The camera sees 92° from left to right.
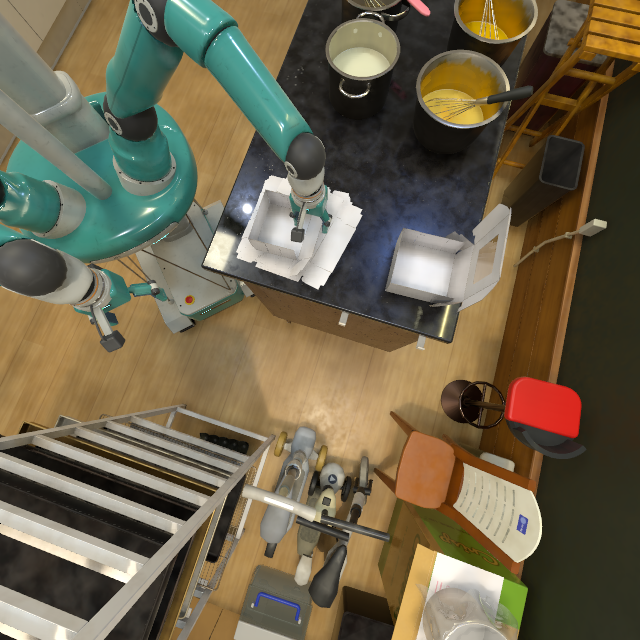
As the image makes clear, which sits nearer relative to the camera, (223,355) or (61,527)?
(61,527)

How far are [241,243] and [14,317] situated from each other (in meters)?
1.66

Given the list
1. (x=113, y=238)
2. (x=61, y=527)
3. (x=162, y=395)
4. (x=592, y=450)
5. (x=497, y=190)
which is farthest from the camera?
(x=497, y=190)

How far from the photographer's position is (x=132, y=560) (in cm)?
46.8

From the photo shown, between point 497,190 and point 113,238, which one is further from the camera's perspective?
point 497,190

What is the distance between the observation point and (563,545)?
91.7cm

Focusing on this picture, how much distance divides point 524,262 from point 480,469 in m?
1.11

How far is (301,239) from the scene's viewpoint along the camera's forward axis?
2.035ft

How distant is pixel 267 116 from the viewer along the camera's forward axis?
0.48 metres

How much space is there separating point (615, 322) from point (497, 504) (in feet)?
2.22

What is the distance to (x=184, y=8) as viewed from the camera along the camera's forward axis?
42.9cm

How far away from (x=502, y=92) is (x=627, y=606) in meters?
1.24

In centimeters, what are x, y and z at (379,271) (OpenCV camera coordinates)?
(16.0, -13.1, 83.3)

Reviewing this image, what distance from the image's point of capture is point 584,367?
3.409ft

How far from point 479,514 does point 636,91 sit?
1.68 metres

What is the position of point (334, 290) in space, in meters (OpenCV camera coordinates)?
(0.039, -0.079, 0.826)

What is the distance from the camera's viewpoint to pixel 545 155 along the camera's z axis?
1353mm

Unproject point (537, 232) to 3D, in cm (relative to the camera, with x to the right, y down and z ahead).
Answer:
(109.9, -44.2, 156.2)

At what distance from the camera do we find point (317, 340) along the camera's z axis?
1.61m

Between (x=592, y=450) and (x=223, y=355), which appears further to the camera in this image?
(x=223, y=355)

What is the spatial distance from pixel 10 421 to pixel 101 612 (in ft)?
5.85

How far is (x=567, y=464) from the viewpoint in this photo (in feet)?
3.24

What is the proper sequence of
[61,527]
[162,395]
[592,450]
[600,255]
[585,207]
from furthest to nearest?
1. [162,395]
2. [585,207]
3. [600,255]
4. [592,450]
5. [61,527]
